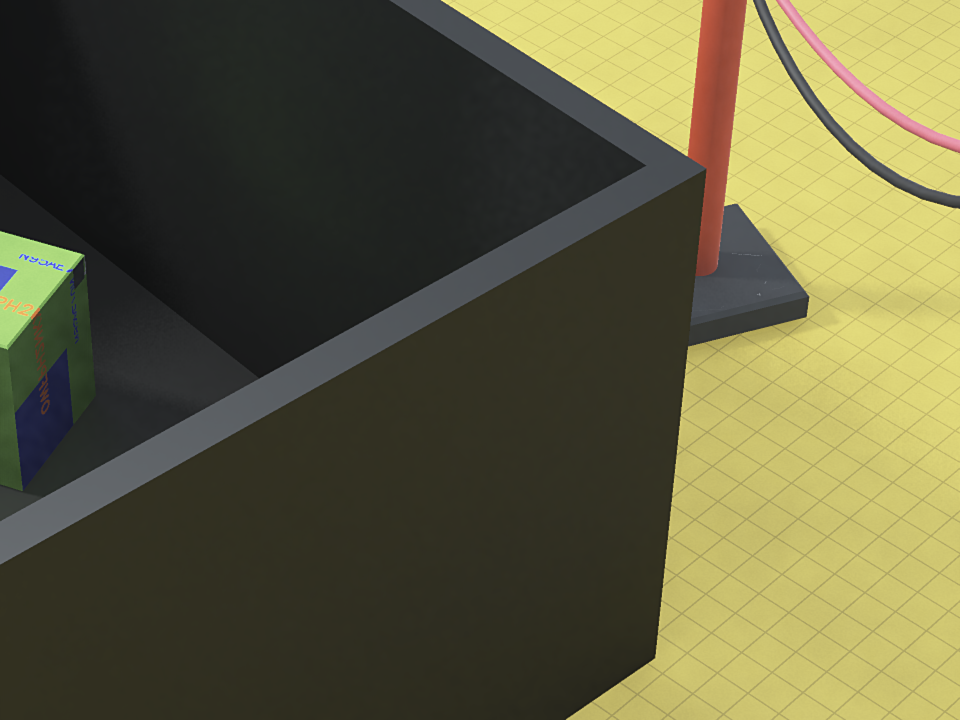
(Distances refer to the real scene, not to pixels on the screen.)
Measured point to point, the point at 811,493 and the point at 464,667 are 0.214 m apart.
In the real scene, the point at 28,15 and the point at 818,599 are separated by 0.394 m, point to point.
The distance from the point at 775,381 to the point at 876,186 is 0.144 m.
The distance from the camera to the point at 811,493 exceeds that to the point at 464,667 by 0.160 m.
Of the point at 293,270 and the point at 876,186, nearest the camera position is the point at 293,270.
